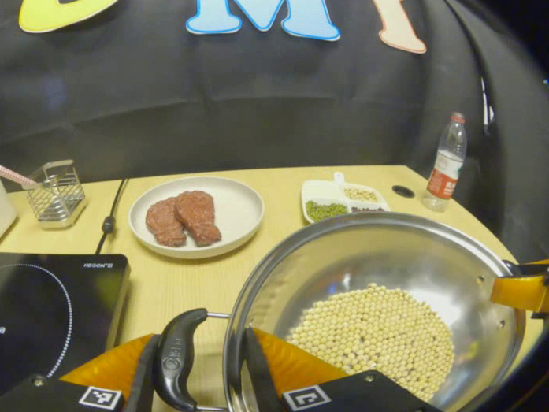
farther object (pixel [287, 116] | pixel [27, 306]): Pixel [287, 116].
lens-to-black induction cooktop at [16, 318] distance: 122 millimeters.
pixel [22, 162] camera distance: 398 millimeters.
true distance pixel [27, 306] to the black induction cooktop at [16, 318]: 22 millimeters.
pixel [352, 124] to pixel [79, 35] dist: 711 millimeters.
